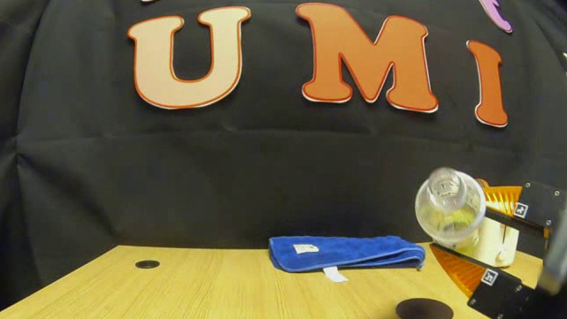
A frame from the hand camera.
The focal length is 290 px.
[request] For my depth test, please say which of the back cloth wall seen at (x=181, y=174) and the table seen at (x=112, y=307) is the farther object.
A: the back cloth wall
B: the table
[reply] A: the back cloth wall
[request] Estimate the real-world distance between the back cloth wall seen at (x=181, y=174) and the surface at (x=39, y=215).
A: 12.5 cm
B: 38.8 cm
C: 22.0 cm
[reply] B: 38.8 cm
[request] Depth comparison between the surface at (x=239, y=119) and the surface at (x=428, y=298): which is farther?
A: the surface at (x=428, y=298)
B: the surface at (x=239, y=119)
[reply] B: the surface at (x=239, y=119)
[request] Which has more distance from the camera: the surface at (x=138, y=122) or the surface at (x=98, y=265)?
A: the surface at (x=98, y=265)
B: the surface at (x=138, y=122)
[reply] B: the surface at (x=138, y=122)
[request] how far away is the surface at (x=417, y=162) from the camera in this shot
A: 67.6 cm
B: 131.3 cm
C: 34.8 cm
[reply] A: 67.6 cm
